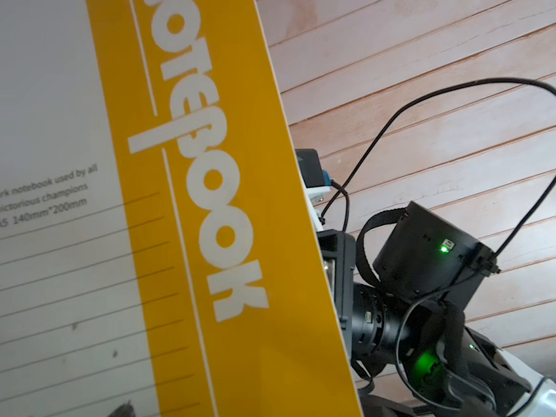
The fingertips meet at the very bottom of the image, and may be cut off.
Relative to the gripper, the cover seen at (44, 184) is on the left.
The up/down offset of the cover seen at (44, 184) from the tool axis, in the gripper's own frame, is 5 cm up.
